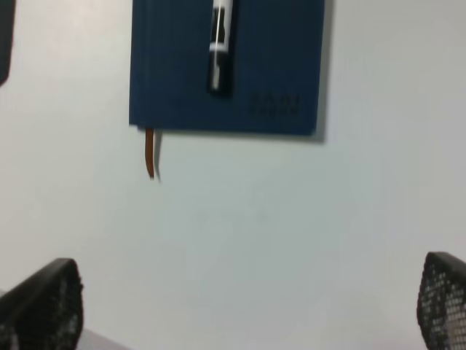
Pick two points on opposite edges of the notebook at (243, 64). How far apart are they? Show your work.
Physical span: about 15.5 cm
Edge pixels: (131, 61), (319, 67)
Span in pixels = sqrt((319 - 131)^2 + (67 - 61)^2) = 188 px
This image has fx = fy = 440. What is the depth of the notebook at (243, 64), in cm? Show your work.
Depth = focal length * physical span / span in pixels = 440 * 15.5 / 188 = 36.3 cm
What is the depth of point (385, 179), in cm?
37.3
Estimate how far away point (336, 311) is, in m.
0.383
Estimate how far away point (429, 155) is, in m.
0.369
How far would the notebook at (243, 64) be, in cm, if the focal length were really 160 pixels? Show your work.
Depth = focal length * physical span / span in pixels = 160 * 15.5 / 188 = 13.2 cm
